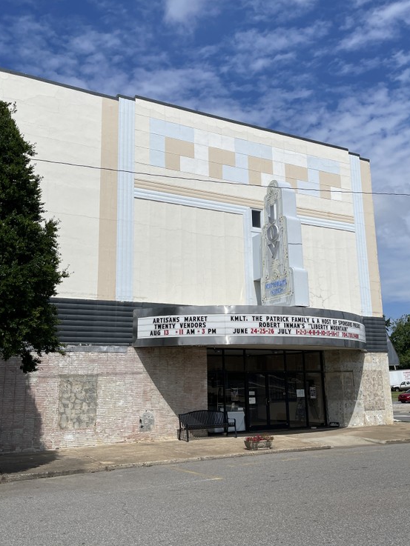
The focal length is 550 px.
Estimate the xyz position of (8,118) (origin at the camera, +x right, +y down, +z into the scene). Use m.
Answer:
(-4.69, -3.68, 13.02)

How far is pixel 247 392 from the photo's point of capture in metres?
21.7

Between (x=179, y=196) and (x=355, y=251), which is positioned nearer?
(x=179, y=196)

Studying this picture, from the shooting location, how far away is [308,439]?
18422 mm

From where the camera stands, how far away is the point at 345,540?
6172mm

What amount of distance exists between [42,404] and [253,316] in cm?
713

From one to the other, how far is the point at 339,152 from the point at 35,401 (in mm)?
17061

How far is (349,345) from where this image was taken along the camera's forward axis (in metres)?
19.9

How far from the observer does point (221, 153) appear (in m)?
22.0

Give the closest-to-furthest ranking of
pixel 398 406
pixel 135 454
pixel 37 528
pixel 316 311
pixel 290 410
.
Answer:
1. pixel 37 528
2. pixel 135 454
3. pixel 316 311
4. pixel 290 410
5. pixel 398 406

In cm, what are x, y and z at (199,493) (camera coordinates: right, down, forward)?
(-9, 389, 969)

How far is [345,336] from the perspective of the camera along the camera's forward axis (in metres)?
19.7

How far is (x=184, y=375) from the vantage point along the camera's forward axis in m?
19.2

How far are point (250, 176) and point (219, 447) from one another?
10938 millimetres

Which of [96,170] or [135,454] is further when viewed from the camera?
[96,170]

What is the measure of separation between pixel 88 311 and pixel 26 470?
242 inches

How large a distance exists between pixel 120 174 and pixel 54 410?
841 cm

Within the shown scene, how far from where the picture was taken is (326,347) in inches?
827

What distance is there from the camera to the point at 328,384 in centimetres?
2371

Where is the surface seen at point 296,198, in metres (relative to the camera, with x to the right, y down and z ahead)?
(3.93, -3.20, 23.38)

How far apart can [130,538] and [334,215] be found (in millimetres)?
19708

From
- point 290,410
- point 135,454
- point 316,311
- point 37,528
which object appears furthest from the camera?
point 290,410

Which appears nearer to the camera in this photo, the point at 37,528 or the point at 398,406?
the point at 37,528
